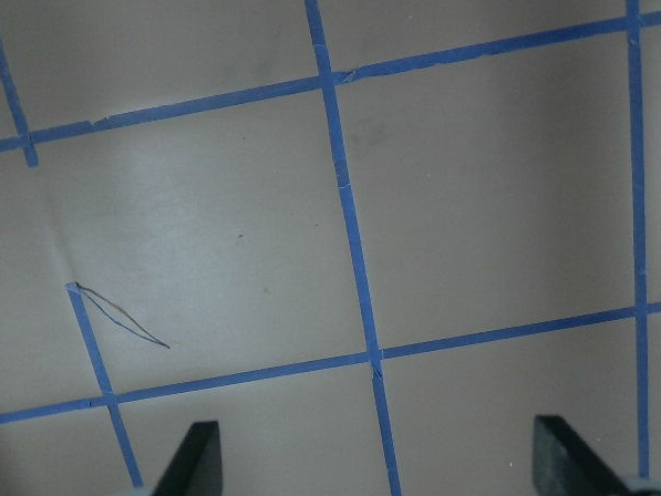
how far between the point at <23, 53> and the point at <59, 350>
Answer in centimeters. about 25.1 centimeters
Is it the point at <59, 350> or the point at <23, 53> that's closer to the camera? the point at <23, 53>
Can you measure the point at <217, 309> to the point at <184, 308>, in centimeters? about 2.9 centimeters
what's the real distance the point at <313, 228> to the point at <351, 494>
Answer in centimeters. about 26.9 centimeters
